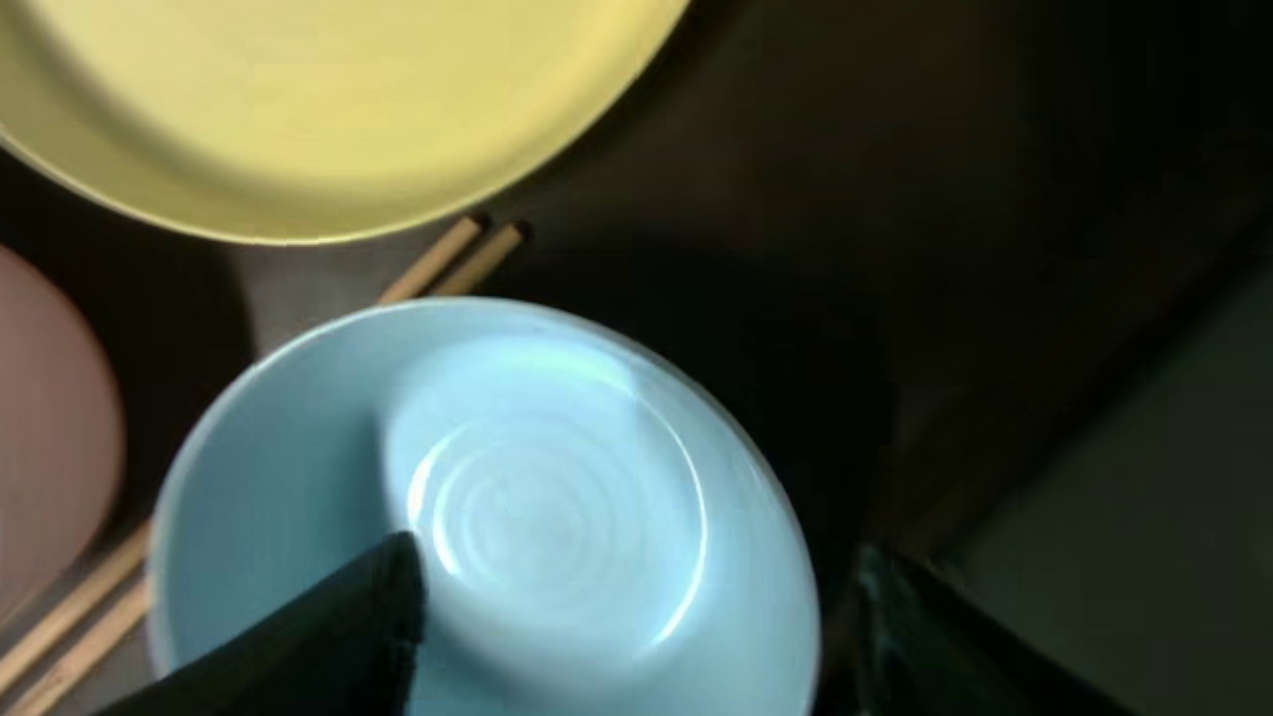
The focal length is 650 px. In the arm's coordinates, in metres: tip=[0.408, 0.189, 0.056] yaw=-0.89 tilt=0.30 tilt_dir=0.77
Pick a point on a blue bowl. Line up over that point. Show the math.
Blue bowl: at (538, 478)
Where the gripper would land: (637, 480)
Gap right in the image ≈ -0.023 m
Gap up in the image ≈ -0.001 m
Image right, in the arm's axes = (cos(yaw), sin(yaw)) = (cos(-0.89), sin(-0.89)) = (0.629, -0.777)
Image up, in the arm's axes = (-sin(yaw), cos(yaw)) = (0.777, 0.629)
Move = gap right × image right + gap up × image up = -0.023 × (0.629, -0.777) + (-0.001) × (0.777, 0.629) = (-0.015, 0.017) m
Goal = tip + move = (0.408, 0.189) + (-0.015, 0.017) = (0.393, 0.206) m
Distance to move = √((-0.015)² + 0.017²) = 0.023 m
Lined up already (within 0.02 m)? 0.023 ≥ 0.02, so no
